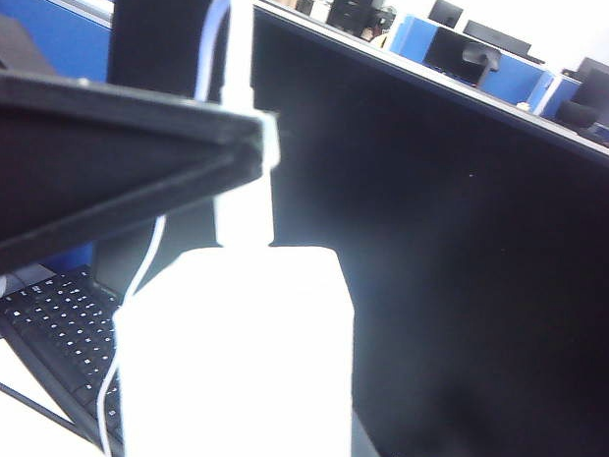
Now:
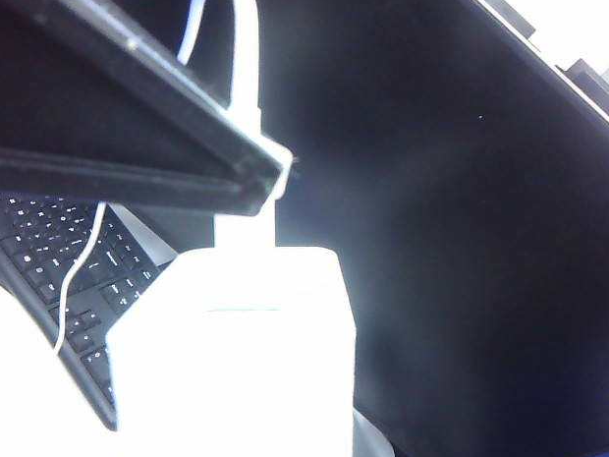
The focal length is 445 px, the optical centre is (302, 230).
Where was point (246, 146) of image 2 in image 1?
moved
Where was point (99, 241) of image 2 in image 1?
hidden
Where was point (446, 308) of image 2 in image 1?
[495, 352]
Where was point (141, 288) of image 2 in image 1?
hidden
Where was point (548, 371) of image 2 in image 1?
out of view
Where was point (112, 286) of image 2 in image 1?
hidden
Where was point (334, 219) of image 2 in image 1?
[359, 292]
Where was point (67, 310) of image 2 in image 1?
hidden
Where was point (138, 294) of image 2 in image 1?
hidden
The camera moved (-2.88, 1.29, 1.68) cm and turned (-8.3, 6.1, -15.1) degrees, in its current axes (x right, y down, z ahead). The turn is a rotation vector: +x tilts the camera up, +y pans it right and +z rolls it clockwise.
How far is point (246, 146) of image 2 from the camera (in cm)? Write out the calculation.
Match in image 1: it moved, so can't triangulate
Depth by eye ≈ 7.4 cm
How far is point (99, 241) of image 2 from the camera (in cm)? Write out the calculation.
Match in image 1: hidden, so can't triangulate
Depth by eye ≈ 56.8 cm
